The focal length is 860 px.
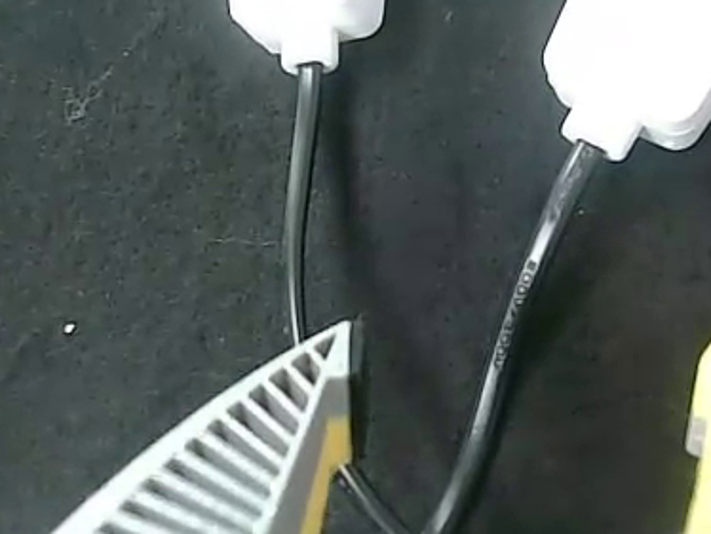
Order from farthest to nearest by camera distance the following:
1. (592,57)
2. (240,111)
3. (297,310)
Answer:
(240,111) > (297,310) > (592,57)

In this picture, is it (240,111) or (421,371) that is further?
(240,111)

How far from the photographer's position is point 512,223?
0.157m

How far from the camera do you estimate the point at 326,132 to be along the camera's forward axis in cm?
17.5

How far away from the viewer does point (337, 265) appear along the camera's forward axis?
16.8 cm

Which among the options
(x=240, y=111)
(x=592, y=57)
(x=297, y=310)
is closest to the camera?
(x=592, y=57)

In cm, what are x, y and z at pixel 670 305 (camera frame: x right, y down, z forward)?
(5.3, 0.6, 14.5)

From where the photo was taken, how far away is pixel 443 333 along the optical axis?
158 millimetres

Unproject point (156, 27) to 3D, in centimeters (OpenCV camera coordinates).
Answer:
(-4.5, -5.4, 19.6)

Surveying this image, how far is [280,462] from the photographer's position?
3.85 inches

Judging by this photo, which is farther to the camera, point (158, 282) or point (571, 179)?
point (158, 282)

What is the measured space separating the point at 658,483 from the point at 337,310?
0.211ft

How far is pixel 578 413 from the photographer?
147mm

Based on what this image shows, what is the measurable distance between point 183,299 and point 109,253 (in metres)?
0.022

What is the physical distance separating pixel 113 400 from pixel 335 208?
6.0cm

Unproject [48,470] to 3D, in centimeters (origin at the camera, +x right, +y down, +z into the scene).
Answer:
(-6.2, 4.1, 18.2)

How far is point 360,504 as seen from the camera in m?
0.141

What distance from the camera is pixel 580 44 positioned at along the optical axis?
0.142 metres

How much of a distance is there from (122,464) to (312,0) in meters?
0.098

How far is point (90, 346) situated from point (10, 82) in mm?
70

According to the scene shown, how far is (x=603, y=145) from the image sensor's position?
0.142 meters

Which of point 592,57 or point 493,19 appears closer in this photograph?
point 592,57

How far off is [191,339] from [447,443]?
57mm
